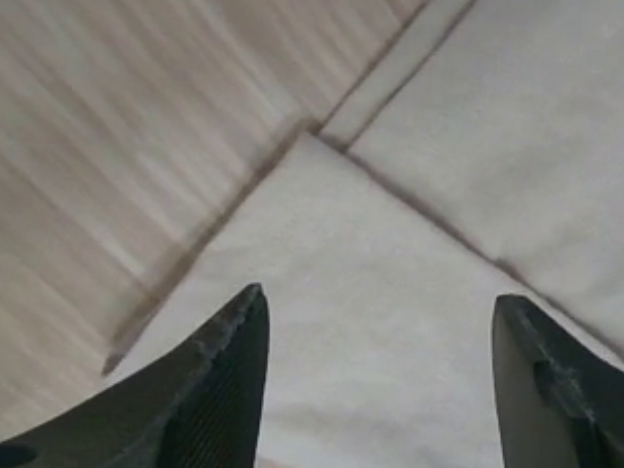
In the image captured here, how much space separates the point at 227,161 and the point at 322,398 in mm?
91

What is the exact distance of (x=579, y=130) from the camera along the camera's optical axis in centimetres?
22.6

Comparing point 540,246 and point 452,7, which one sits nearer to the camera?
point 452,7

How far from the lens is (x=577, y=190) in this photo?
0.772 ft

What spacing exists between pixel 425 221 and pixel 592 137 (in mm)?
55

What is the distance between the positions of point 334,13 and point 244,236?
70 mm

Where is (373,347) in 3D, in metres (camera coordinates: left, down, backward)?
(-0.020, 0.037, -0.263)

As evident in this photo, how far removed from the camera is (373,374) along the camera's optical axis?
26.9cm

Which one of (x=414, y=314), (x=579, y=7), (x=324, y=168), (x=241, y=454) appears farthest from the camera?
(x=414, y=314)

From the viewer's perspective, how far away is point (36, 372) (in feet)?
0.877

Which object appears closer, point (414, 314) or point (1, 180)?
point (1, 180)

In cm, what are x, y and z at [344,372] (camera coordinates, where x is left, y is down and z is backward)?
(-1.1, 4.5, -26.8)

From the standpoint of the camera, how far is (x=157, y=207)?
9.35 inches

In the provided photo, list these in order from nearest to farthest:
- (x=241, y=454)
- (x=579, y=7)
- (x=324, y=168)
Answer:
(x=241, y=454) < (x=579, y=7) < (x=324, y=168)

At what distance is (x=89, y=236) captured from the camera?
242 mm

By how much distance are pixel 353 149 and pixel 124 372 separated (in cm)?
10.6

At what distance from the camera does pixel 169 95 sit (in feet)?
0.723

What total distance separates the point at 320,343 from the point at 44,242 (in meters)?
0.088

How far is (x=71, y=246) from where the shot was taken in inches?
9.60

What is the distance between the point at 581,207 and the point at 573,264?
0.82 inches

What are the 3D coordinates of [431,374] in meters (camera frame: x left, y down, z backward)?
(-0.040, 0.047, -0.269)

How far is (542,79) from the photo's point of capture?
8.58 inches

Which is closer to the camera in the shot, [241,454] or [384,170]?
[241,454]
